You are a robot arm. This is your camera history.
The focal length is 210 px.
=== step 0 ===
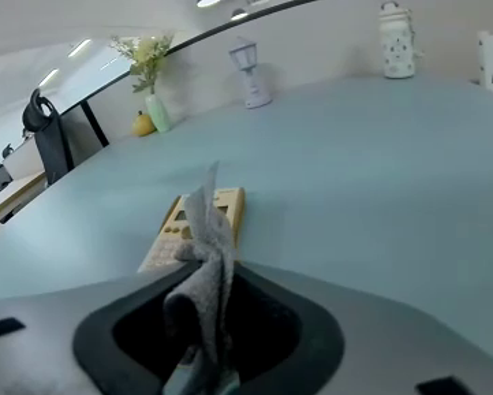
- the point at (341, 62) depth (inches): 19.0
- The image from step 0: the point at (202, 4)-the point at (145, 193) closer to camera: point at (145, 193)
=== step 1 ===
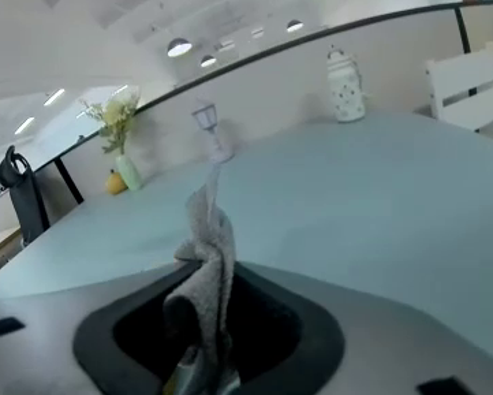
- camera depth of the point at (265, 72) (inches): 21.0
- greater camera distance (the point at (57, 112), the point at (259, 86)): point at (57, 112)
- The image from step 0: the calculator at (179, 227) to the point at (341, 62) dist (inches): 23.7
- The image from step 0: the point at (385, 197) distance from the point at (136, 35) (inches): 170.0
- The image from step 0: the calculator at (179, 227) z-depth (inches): 7.1
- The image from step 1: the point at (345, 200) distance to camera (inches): 10.1
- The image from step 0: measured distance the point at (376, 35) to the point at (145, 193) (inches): 26.8
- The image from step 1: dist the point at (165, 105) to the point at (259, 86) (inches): 12.0
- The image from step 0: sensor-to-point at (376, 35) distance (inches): 16.5
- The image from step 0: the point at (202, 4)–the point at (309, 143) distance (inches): 159.8
